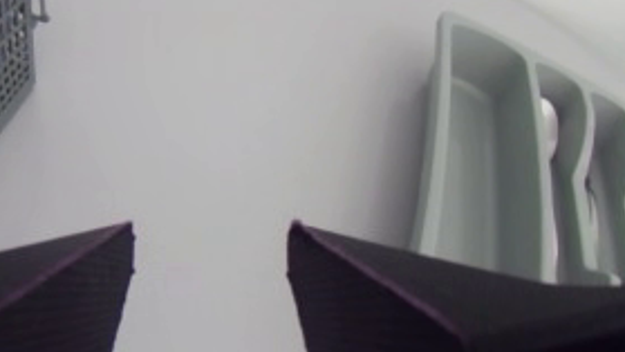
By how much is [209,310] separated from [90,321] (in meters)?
0.167

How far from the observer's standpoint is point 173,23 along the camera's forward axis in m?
0.378

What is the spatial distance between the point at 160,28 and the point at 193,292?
218 mm

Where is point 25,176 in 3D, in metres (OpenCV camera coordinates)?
(-0.162, 0.004, 0.258)

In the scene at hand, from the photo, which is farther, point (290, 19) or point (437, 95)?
point (290, 19)

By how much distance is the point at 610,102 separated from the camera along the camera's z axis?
41.9 centimetres

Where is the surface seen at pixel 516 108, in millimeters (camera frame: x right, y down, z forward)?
(166, -49, 387)

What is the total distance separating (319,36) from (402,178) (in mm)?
151

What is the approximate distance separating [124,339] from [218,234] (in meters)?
0.081

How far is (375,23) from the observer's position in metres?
0.467

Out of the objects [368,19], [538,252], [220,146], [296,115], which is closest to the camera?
[538,252]

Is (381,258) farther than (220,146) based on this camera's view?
No

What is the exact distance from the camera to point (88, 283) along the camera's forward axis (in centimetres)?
8.8

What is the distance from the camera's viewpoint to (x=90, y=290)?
0.294 ft

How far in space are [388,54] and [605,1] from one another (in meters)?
0.422

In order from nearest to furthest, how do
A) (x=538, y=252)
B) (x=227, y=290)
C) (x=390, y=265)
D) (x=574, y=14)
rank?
1. (x=390, y=265)
2. (x=227, y=290)
3. (x=538, y=252)
4. (x=574, y=14)

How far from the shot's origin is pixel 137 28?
0.362 meters

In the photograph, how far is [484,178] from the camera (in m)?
0.375

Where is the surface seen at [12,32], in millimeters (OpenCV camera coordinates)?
(-159, -74, 230)

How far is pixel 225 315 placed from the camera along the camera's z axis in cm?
25.3

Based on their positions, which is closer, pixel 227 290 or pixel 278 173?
pixel 227 290

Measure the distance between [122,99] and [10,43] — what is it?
0.092m

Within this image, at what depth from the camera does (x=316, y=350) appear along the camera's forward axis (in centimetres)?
11.2
